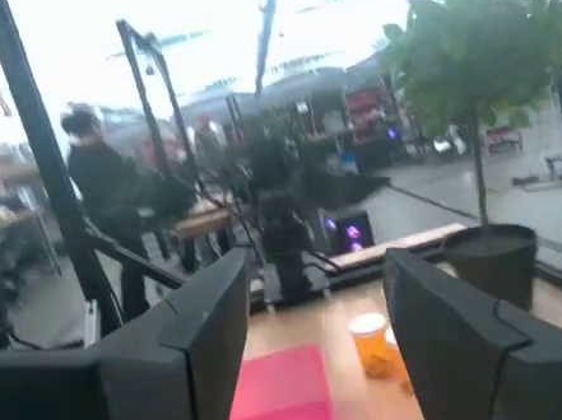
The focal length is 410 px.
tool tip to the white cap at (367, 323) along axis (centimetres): 32.0
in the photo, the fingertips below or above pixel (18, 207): below
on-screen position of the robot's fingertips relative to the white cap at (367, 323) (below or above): above
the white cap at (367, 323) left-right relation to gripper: right
